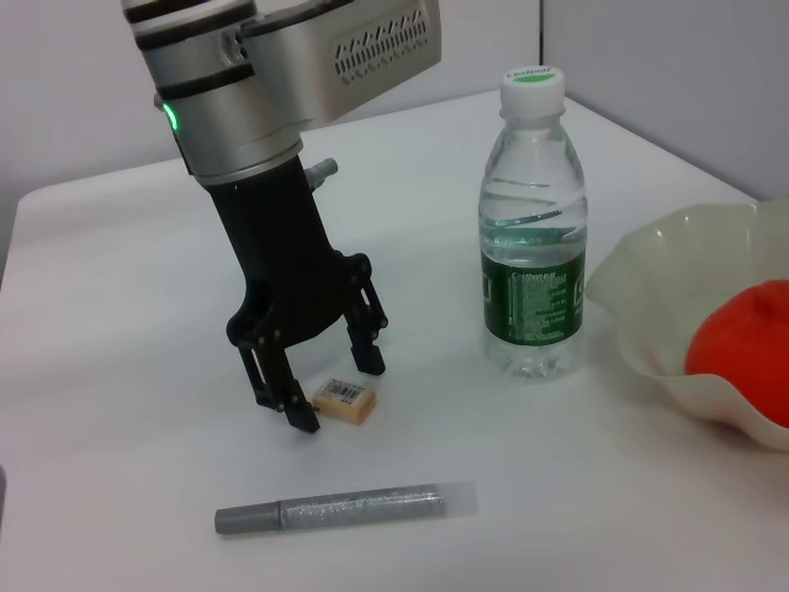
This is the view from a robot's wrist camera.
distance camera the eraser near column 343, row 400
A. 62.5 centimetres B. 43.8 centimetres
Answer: B. 43.8 centimetres
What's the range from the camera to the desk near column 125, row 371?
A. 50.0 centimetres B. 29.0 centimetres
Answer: A. 50.0 centimetres
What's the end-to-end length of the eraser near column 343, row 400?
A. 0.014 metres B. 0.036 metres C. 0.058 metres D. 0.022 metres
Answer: B. 0.036 metres
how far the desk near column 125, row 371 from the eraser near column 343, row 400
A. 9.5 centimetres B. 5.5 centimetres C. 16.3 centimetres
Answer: C. 16.3 centimetres
